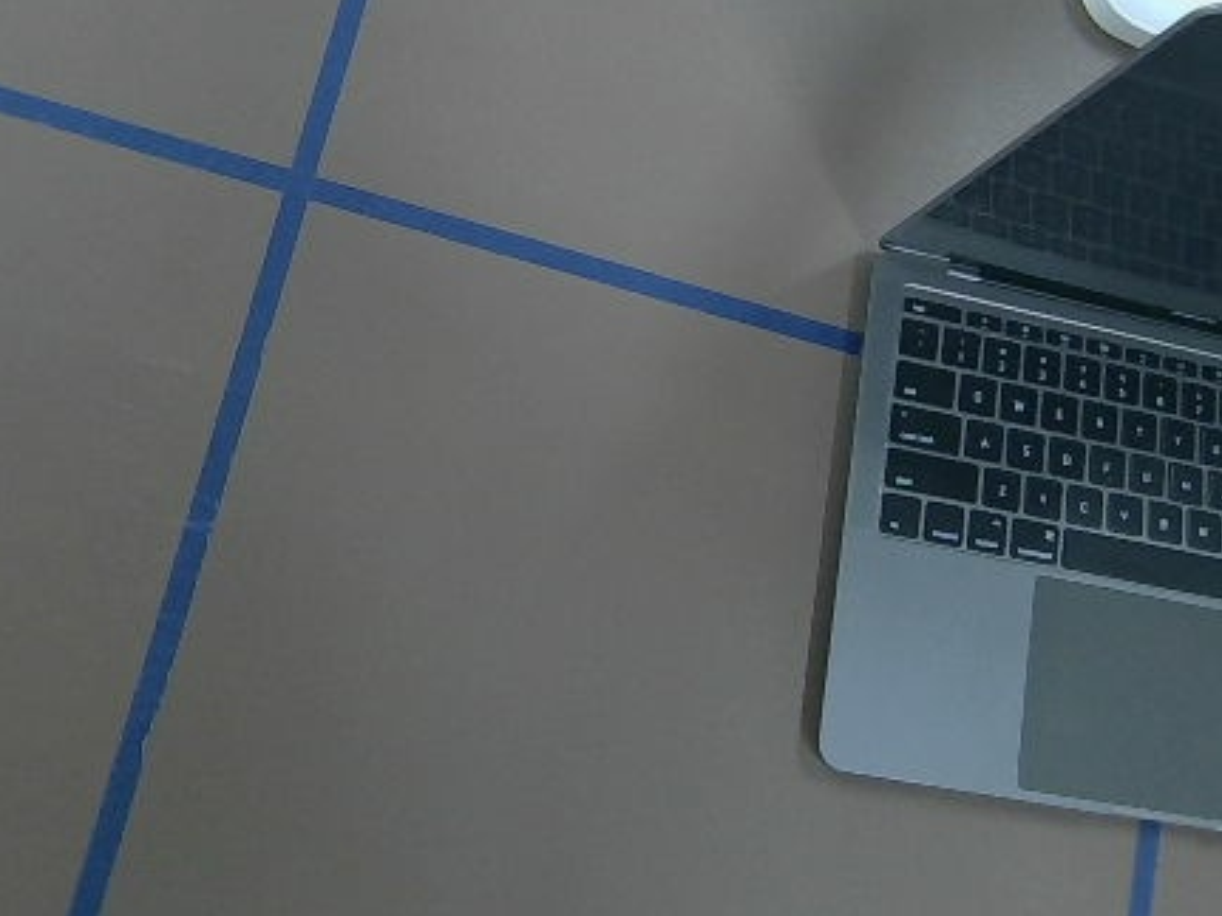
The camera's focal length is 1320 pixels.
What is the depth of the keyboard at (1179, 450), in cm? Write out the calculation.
Actual size ≈ 10.3 cm
Opposite edges: (1153, 585), (1197, 360)
Apparent size = √((1197 - 1153)² + (585 - 360)²) = 229 px
Depth = focal length × actual size / apparent size = 1320 × 10.3 / 229 = 59.4 cm
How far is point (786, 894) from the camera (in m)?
0.507
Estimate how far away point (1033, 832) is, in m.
0.532
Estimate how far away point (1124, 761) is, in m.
0.540
